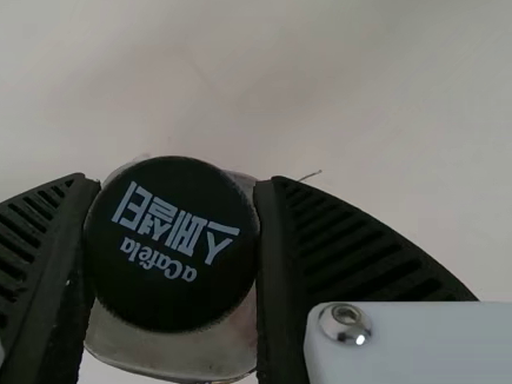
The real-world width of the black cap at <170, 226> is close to 4 cm.
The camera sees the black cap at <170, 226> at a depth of 10 cm.
